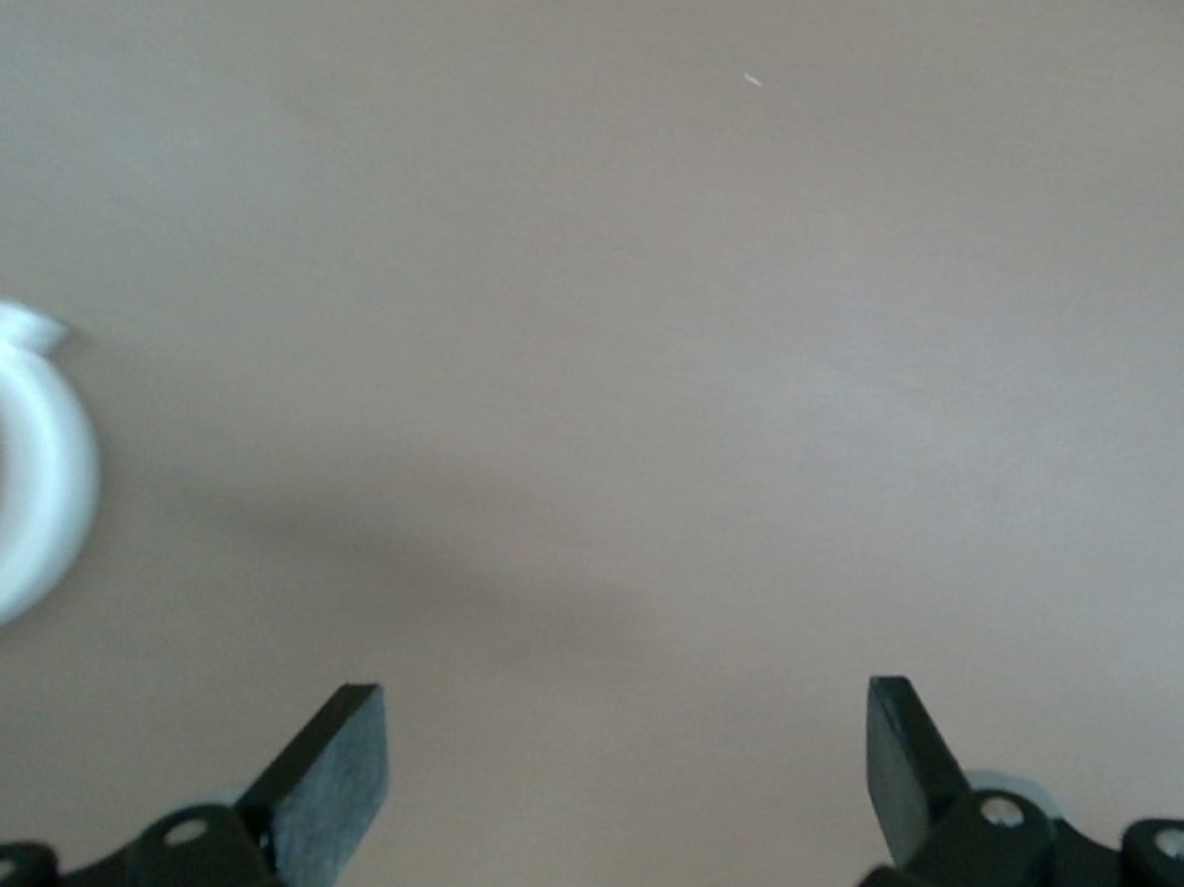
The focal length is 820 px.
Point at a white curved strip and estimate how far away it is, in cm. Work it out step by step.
Pixel: (49, 453)
Opposite edges: (49, 319), (49, 590)
Apparent size = 590 - 319 = 271 px
Real size ~ 12.9 cm
Depth = focal length * real size / apparent size = 820 * 12.9 / 271 = 39.0 cm
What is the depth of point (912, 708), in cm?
13.5
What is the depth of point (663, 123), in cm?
41.8
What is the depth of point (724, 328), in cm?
42.1
